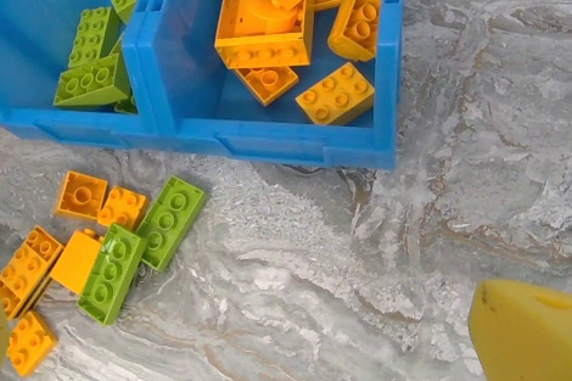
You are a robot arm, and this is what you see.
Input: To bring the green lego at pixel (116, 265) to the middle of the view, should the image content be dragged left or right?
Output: Right
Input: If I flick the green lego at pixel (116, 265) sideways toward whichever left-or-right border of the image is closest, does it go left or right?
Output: Left
